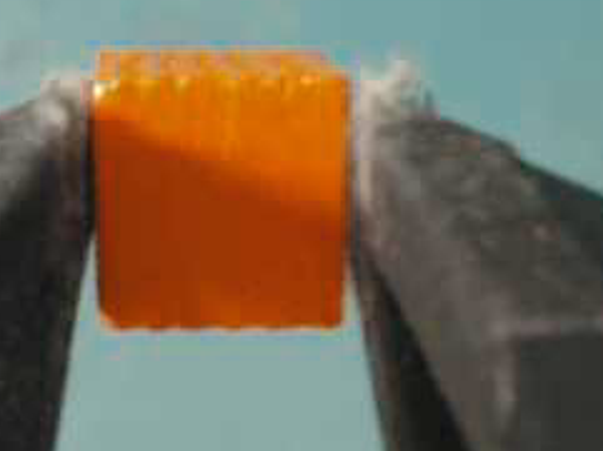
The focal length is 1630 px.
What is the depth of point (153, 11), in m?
0.31
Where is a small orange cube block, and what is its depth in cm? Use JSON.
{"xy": [218, 186], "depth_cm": 14.0}
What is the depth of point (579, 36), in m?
0.31
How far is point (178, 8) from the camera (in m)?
0.31
